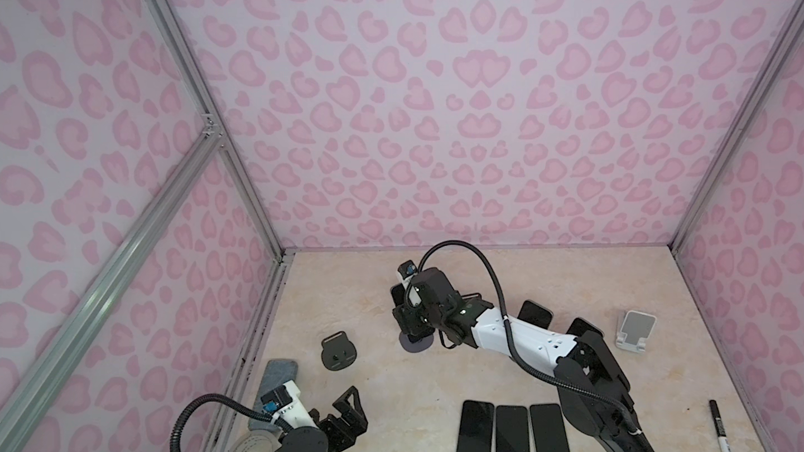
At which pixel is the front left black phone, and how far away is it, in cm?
(512, 421), 89.0 cm
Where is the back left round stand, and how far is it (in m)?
(422, 344), 1.007 m
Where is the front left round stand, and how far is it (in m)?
(337, 353), 0.961 m
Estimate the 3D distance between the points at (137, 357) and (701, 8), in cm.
122.7
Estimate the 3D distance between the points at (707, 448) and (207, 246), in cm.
116.8
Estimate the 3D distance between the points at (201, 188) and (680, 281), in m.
1.231
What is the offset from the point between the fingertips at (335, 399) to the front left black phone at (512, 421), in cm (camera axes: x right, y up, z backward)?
33.4, -8.7, -15.0
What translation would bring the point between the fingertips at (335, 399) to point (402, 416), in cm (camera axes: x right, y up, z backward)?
9.7, -8.4, -17.0
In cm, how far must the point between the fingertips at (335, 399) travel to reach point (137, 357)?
35.9
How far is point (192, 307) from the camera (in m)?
0.894
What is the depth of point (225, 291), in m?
1.010
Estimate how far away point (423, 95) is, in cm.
93.0
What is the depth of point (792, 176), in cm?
85.4
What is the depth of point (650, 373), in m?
0.977
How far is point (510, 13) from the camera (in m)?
0.815
